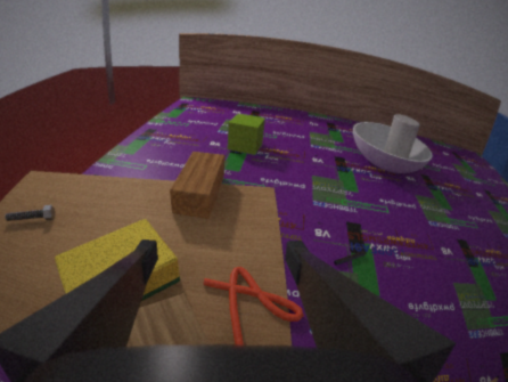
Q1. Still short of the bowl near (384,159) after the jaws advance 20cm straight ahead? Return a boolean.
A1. true

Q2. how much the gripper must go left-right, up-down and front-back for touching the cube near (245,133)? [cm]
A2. right by 3.5, up by 5.2, forward by 28.9

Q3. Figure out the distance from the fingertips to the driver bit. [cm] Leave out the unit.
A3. 16.8

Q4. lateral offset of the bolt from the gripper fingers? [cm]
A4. left by 21.6

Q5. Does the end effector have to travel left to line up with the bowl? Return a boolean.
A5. false

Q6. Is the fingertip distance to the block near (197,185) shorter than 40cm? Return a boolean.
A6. true

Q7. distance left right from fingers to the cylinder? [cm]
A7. right by 29.1

